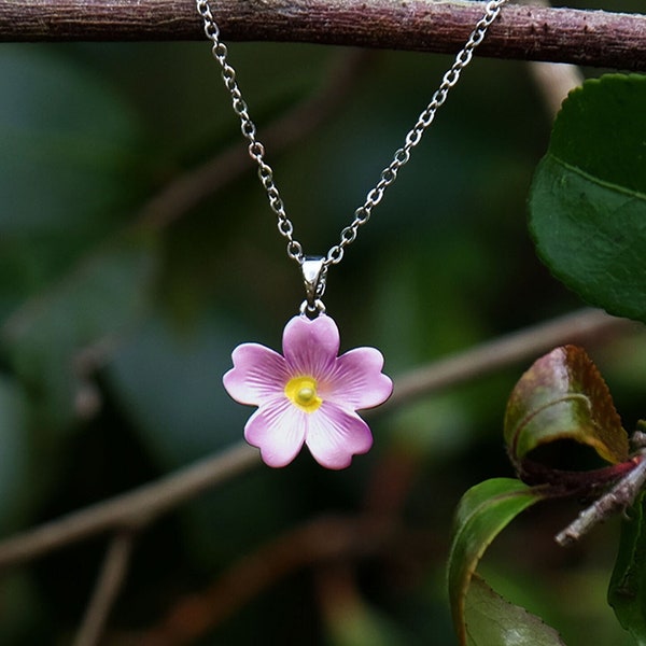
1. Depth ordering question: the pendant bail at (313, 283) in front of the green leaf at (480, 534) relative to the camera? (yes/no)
no
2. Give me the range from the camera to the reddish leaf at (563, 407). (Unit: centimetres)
approximately 17.7 centimetres
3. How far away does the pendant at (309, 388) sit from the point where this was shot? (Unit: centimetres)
approximately 19.2 centimetres
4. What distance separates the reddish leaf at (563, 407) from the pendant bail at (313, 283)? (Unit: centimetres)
approximately 4.0 centimetres
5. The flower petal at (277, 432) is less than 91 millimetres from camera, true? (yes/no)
no
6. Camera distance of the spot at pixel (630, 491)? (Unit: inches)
approximately 6.7 inches
